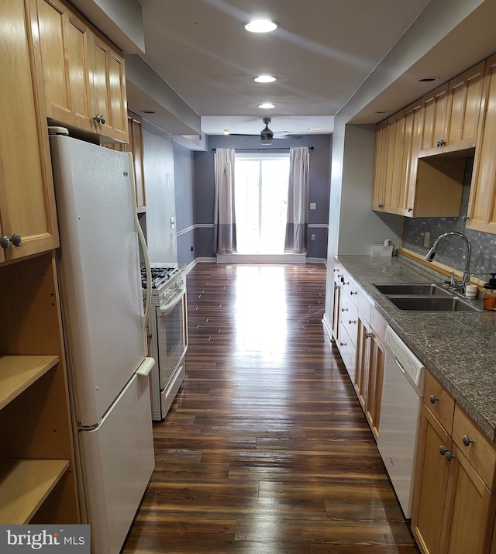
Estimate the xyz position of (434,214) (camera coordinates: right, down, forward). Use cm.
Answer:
(132, -45, 286)

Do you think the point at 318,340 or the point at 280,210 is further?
the point at 280,210

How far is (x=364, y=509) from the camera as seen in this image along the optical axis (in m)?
2.04

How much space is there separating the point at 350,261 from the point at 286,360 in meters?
1.13

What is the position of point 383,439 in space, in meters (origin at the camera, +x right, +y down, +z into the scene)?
(0.76, 0.91, 2.26)

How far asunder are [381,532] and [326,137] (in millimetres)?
7606

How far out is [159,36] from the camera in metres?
2.18

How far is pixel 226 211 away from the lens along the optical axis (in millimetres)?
8508

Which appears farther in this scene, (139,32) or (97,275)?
(139,32)

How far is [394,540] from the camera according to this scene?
185 cm

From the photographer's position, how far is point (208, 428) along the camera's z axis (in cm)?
277

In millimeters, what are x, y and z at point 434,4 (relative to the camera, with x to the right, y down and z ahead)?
(814, -1192, 1758)

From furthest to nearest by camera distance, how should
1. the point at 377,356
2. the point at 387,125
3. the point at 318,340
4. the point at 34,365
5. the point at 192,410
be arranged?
the point at 318,340 → the point at 387,125 → the point at 192,410 → the point at 377,356 → the point at 34,365

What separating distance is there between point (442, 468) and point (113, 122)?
1.95 meters

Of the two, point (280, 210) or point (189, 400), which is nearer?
point (189, 400)

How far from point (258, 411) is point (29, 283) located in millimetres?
2052

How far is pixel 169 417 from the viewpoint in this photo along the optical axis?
291cm

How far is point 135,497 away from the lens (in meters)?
1.94

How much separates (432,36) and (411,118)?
1.23m

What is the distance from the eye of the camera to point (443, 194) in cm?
281

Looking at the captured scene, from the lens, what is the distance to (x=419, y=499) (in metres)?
1.73

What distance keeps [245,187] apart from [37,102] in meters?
7.69

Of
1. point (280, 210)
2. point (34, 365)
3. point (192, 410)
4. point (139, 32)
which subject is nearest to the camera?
point (34, 365)
